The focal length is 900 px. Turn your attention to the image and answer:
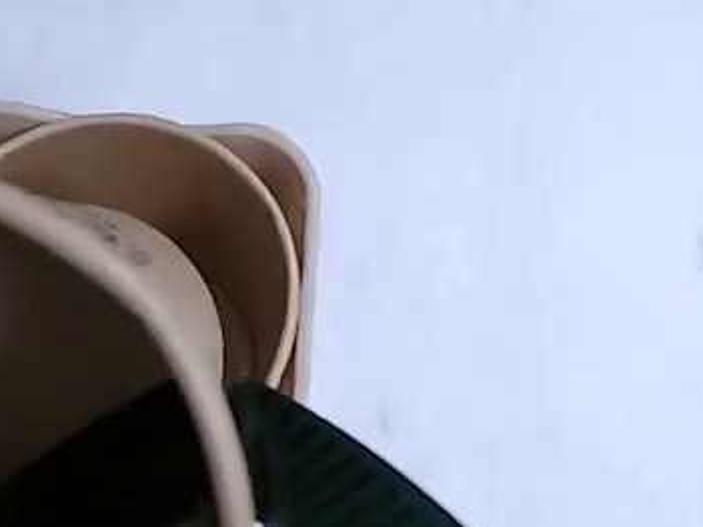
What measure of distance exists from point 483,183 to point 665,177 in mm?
74

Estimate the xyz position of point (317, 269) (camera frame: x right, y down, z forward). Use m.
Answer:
(-0.013, 0.002, 0.348)

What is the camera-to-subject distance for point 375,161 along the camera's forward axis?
363mm

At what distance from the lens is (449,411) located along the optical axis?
33.8 cm

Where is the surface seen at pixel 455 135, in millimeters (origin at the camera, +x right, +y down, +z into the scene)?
(42, -52, 371)

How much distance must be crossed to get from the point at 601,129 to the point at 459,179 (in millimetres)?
64

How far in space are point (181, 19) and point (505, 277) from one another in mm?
170

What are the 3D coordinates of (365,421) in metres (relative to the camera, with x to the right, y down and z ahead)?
(0.005, 0.058, 0.332)

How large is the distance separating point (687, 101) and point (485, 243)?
108 mm

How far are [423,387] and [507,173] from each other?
0.309ft

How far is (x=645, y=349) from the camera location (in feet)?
1.160

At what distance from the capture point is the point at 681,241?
36.9 centimetres

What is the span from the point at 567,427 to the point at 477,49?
0.518 feet

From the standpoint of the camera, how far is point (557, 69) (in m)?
0.385

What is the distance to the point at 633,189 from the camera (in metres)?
0.373

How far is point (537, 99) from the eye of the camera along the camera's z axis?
0.380 m

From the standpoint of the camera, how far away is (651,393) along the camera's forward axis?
1.144 feet

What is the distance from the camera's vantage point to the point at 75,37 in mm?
364
